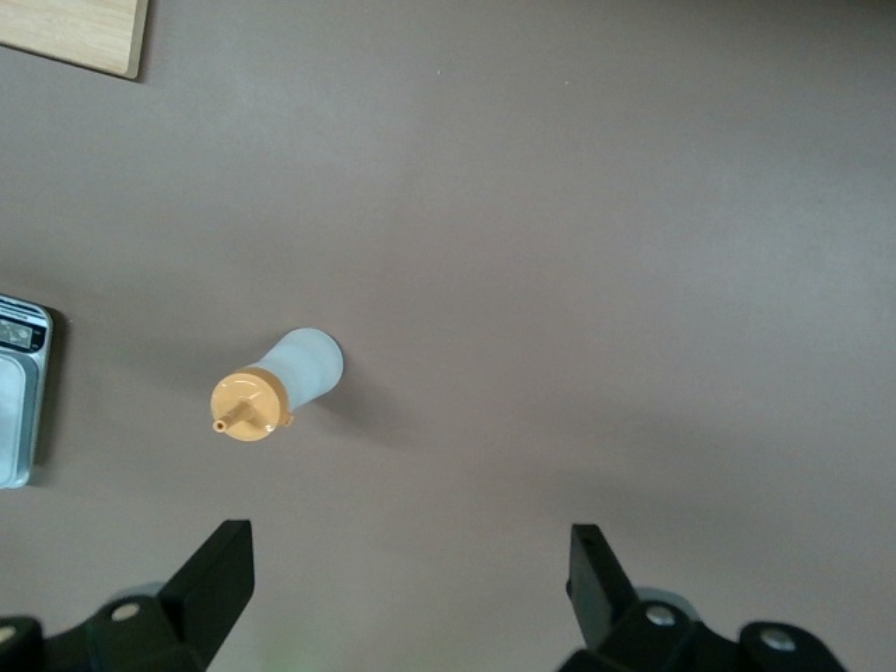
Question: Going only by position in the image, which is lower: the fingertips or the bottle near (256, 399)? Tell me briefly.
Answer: In the image, the fingertips appear lower than the bottle near (256, 399).

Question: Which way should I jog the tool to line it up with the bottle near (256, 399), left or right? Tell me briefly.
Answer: To center on the bottle near (256, 399), the arm must translate left.

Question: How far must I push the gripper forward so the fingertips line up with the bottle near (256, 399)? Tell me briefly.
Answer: Along the tool axis, the bottle near (256, 399) sits beyond the tool tip by 23.2 cm.

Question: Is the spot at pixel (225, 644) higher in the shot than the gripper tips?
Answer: No.

